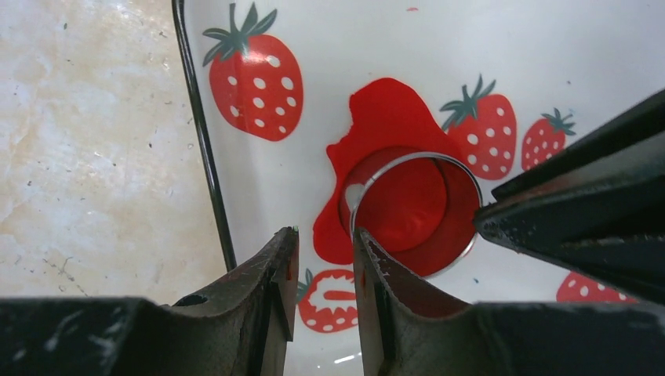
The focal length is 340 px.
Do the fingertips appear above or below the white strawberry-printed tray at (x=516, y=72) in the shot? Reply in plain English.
In the shot, the fingertips are below the white strawberry-printed tray at (x=516, y=72).

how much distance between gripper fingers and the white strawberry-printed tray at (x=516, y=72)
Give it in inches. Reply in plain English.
The white strawberry-printed tray at (x=516, y=72) sits 5.9in from the gripper's fingertips.

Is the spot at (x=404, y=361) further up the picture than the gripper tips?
No.

